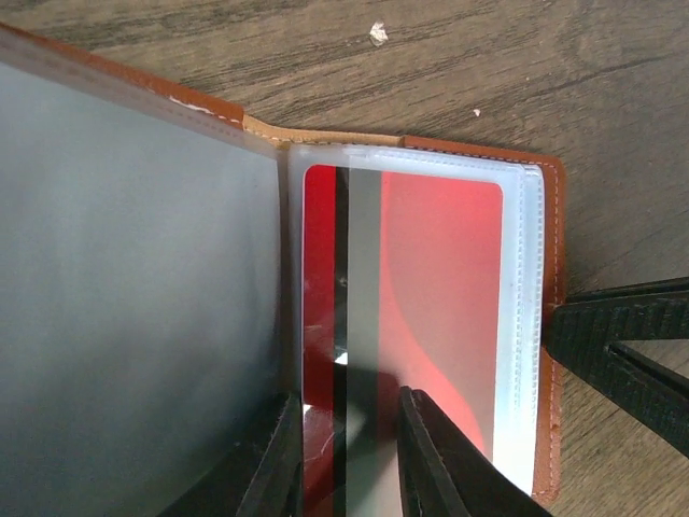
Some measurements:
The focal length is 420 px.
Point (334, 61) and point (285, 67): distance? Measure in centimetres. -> Straight line: 1.3 centimetres.
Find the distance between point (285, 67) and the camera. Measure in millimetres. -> It's roughly 97 millimetres from the lens.
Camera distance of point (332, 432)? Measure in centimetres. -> Estimated at 9.0 centimetres.
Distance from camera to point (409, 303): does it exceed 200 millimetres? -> no
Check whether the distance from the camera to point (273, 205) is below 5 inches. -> yes
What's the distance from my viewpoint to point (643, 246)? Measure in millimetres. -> That's 152 millimetres.
